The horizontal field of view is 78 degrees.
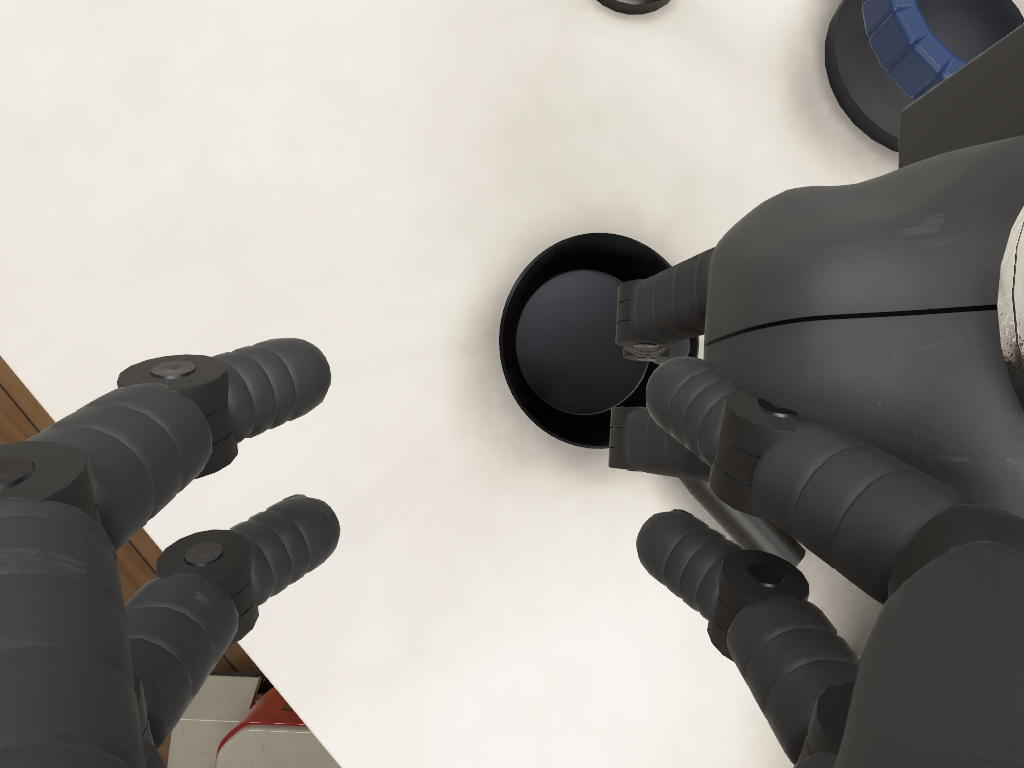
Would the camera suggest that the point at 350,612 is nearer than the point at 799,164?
Yes

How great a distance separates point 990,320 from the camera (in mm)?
82

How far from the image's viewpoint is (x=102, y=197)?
0.324m

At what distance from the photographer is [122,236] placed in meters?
0.322

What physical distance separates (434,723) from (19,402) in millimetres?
1127

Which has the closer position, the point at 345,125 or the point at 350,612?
the point at 350,612

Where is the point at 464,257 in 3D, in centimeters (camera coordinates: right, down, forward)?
(-2.5, -6.6, 33.1)

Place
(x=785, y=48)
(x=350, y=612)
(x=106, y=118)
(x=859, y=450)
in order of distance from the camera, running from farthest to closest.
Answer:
(x=785, y=48)
(x=106, y=118)
(x=350, y=612)
(x=859, y=450)

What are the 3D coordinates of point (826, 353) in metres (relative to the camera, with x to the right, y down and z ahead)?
(0.047, -0.005, 0.094)

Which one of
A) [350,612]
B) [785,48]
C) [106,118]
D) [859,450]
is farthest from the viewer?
[785,48]

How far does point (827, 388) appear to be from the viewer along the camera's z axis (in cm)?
9.4

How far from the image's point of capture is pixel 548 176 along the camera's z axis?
1.112 ft

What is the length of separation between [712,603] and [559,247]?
193 mm

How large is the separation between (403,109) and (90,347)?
0.200m

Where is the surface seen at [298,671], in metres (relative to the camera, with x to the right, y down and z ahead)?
(-0.102, 0.137, 0.301)

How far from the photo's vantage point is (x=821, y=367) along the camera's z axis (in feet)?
0.309

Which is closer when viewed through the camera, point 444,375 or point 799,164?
point 444,375

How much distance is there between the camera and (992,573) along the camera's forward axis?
0.064 m

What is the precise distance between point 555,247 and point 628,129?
0.353 ft

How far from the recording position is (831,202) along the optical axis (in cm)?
11.1

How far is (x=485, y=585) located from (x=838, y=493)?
247 millimetres

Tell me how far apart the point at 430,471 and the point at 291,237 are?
14.1 cm

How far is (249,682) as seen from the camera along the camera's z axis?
3.150 ft
